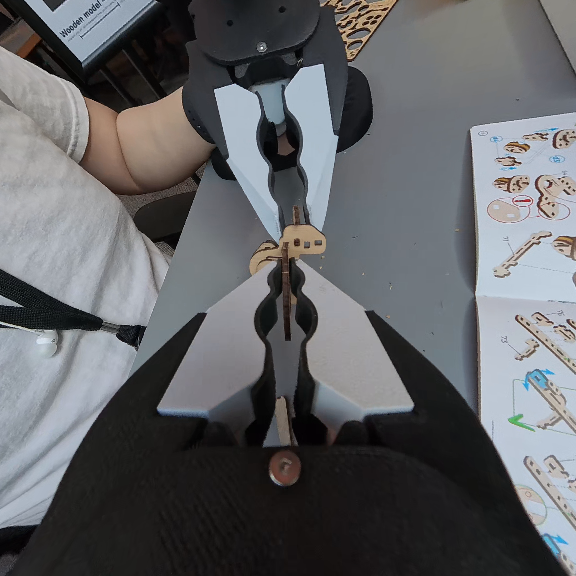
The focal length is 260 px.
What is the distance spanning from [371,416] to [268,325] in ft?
0.176

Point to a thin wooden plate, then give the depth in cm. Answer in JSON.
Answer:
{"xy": [285, 293], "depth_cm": 12.5}

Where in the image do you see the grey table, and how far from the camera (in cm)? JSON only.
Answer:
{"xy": [418, 173], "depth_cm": 21.8}

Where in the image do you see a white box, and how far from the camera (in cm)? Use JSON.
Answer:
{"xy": [571, 27], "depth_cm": 20.3}

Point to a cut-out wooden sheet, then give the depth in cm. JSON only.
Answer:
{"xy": [360, 6], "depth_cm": 35.4}

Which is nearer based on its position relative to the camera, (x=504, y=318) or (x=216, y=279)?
(x=504, y=318)

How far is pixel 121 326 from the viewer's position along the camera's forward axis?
0.808 feet

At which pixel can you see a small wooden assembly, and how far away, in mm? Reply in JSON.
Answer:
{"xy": [312, 238], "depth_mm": 153}

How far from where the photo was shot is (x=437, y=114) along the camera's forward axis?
0.236m

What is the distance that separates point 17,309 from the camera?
18.8 cm

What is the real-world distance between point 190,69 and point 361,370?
0.190 m

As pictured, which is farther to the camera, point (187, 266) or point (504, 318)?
point (187, 266)

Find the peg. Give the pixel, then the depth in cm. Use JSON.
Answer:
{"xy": [296, 213], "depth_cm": 16.0}

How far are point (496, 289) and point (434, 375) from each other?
12.7cm

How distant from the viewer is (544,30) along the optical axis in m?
0.232

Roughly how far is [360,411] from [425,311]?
0.132m

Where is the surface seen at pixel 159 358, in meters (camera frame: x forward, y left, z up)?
(0.078, 0.038, -0.021)

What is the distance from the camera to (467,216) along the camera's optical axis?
0.189 m

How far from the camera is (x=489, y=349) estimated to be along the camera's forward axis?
14.7cm

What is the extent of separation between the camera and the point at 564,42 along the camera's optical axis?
0.704 feet

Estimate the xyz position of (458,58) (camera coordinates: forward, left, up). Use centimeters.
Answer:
(25.5, -16.8, 22.7)

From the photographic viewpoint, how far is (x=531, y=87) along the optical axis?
0.213 metres

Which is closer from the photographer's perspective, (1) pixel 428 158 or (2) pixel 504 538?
(2) pixel 504 538
